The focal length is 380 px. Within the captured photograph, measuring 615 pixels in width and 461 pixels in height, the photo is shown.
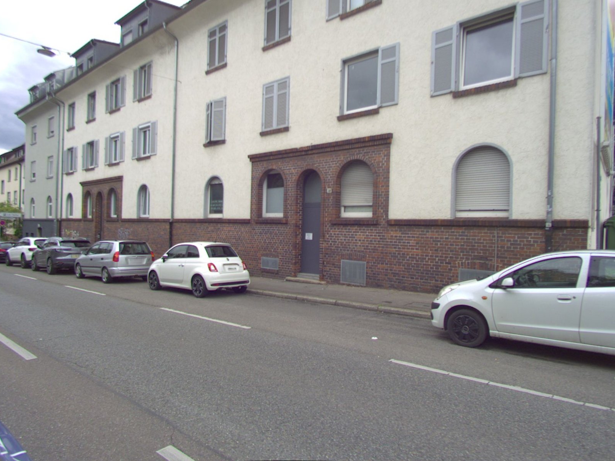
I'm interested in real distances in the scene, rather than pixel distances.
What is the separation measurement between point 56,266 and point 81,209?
405 inches

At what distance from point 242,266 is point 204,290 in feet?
4.33

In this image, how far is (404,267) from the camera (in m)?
10.6

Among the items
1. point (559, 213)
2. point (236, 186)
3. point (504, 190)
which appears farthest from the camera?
point (236, 186)

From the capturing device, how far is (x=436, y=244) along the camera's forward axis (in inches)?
394

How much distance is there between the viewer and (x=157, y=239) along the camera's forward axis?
18674 millimetres

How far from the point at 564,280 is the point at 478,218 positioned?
368 centimetres

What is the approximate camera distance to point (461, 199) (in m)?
9.85

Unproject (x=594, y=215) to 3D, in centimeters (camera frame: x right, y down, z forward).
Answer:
(586, -29, 810)

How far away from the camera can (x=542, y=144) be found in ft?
28.4

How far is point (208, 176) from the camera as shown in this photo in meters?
16.3

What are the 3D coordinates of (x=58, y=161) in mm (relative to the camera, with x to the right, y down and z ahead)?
(-18710, -5037, 27956)

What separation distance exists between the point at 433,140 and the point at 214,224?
936 centimetres

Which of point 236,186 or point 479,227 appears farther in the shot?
point 236,186

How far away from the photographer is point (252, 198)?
47.3 feet

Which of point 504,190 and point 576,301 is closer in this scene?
point 576,301

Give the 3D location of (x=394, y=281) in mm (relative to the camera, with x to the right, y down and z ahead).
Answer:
(2393, 1362, 10699)

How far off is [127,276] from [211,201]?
501cm

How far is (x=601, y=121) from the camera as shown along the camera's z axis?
8420 mm

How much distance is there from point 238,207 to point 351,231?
535 cm

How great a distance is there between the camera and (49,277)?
603 inches

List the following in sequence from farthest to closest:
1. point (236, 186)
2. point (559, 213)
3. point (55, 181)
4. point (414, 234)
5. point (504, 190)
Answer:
point (55, 181) → point (236, 186) → point (414, 234) → point (504, 190) → point (559, 213)

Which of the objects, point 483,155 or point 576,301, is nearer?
point 576,301
